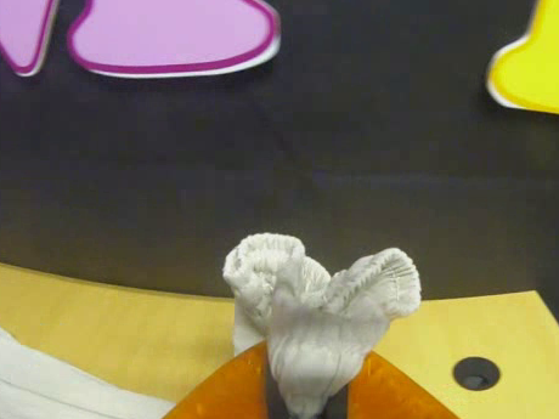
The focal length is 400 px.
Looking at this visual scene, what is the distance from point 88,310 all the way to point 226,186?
0.800 feet

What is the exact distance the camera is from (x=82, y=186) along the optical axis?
36.1 cm

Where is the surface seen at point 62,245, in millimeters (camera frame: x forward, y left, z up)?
(422, 264, -57)

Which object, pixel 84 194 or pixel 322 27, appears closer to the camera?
pixel 322 27

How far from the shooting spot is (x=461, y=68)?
26.8cm

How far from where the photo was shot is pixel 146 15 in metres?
0.23

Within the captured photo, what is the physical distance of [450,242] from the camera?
0.38 metres

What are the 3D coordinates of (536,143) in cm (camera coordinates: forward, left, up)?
(30.9, -24.5, 6.5)

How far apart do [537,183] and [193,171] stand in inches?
13.46

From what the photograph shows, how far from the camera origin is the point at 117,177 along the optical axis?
13.81 inches

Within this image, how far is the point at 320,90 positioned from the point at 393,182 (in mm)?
117

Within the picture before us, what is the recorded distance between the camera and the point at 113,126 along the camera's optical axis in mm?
314

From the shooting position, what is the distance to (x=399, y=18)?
0.800 feet

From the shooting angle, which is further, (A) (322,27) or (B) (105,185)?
(B) (105,185)

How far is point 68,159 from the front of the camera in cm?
34.0

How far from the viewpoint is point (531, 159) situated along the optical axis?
32.0 centimetres

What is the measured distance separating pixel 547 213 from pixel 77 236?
53.2 cm

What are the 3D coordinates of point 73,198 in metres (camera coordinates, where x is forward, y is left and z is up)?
(0.373, 0.219, 0.008)

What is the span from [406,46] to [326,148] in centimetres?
11.8

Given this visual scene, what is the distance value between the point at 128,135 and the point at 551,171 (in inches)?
16.26
